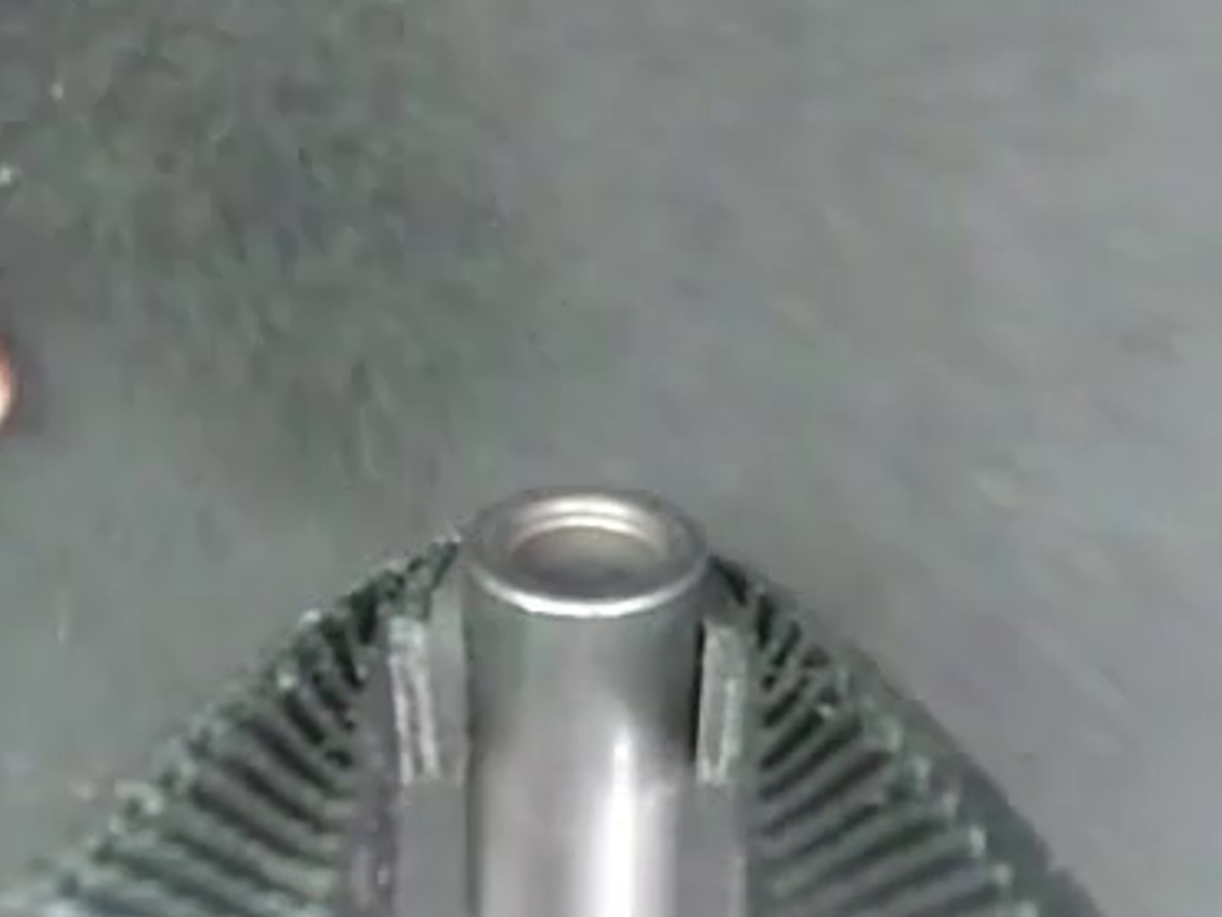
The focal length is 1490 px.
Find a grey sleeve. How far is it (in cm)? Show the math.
Location: (576, 747)
Edges: (471, 737), (698, 737)
Apparent size = 698 - 471 = 227 px
Physical size ≈ 1.8 cm
Depth = focal length * physical size / apparent size = 1490 * 1.8 / 227 = 11.8 cm
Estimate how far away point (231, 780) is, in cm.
9.7
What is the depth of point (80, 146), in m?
0.13
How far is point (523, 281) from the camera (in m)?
0.14
